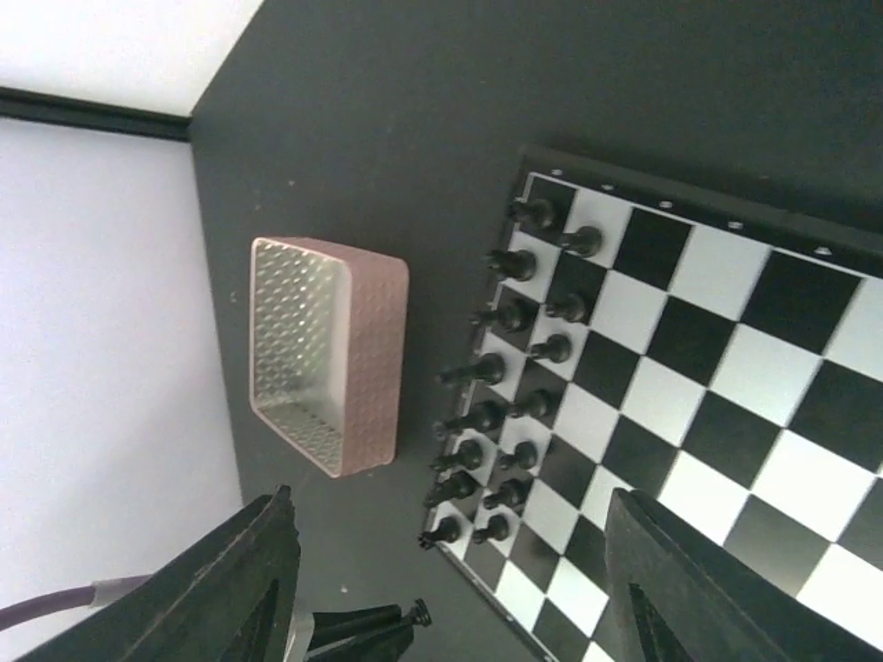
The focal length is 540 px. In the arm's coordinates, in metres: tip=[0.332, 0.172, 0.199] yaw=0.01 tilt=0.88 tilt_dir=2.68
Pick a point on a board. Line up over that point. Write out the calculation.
Board: at (719, 385)
Where the gripper would land: (774, 385)
Gap right in the image ≈ -0.021 m
Gap up in the image ≈ -0.003 m
Image right, in the arm's axes = (cos(yaw), sin(yaw)) = (cos(0.01), sin(0.01)) = (1.000, 0.010)
Image up, in the arm's axes = (-sin(yaw), cos(yaw)) = (-0.010, 1.000)
Move = gap right * image right + gap up * image up = -0.021 * (1.000, 0.010) + (-0.003) * (-0.010, 1.000) = (-0.021, -0.003) m
New position = tip + move = (0.332, 0.172) + (-0.021, -0.003) = (0.311, 0.169) m
Length of the move = sqrt((-0.021)^2 + (-0.003)^2) = 0.021 m
Lined up to begin with (within 0.02 m)? 0.021 >= 0.02, so no
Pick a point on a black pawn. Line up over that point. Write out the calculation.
Black pawn: at (446, 531)
Where the gripper would land: (774, 385)
Gap right in the image ≈ -0.188 m
Gap up in the image ≈ -0.126 m
Image right, in the arm's axes = (cos(yaw), sin(yaw)) = (cos(0.01), sin(0.01)) = (1.000, 0.010)
Image up, in the arm's axes = (-sin(yaw), cos(yaw)) = (-0.010, 1.000)
Move = gap right * image right + gap up * image up = -0.188 * (1.000, 0.010) + (-0.126) * (-0.010, 1.000) = (-0.187, -0.128) m
New position = tip + move = (0.332, 0.172) + (-0.187, -0.128) = (0.145, 0.044) m
Length of the move = sqrt((-0.187)^2 + (-0.128)^2) = 0.227 m
Lined up to begin with (within 0.02 m)? 0.227 >= 0.02, so no
